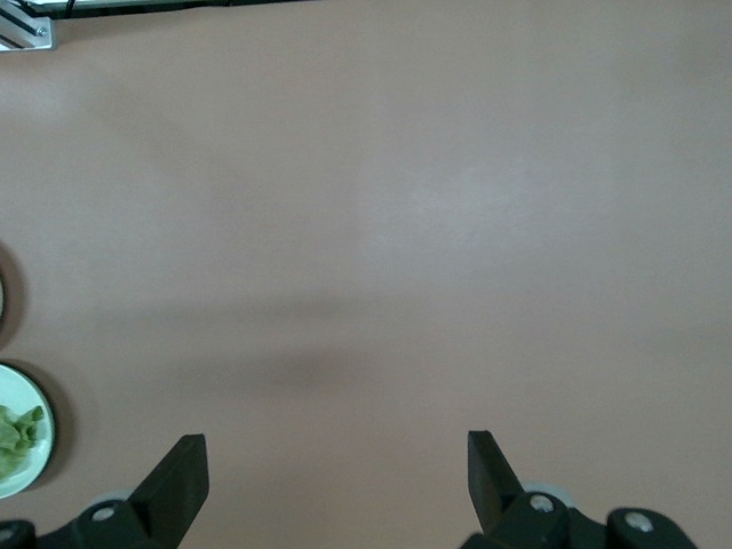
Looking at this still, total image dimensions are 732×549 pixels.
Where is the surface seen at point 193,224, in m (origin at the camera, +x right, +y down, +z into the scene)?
(-0.239, -0.071, 0.604)

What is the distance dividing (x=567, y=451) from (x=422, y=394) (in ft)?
0.690

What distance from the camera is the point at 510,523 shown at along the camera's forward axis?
0.321 feet

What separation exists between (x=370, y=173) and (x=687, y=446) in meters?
0.557

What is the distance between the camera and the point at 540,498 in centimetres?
10.5

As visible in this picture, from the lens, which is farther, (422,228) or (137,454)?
(137,454)

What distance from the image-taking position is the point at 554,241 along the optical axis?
57.6cm

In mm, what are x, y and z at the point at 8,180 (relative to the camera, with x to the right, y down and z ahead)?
(-506, -135, 616)

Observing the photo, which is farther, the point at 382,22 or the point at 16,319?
the point at 16,319

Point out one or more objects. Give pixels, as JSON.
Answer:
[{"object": "lettuce", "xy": [13, 435]}]

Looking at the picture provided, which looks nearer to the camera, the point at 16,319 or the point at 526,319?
the point at 526,319

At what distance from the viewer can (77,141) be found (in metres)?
0.606

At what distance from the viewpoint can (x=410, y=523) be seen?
2.013 ft

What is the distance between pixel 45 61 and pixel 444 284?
0.624 m

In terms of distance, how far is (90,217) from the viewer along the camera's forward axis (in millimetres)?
612

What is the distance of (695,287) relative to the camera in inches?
22.38

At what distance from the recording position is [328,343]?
604 mm

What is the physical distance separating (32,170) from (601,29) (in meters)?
0.784
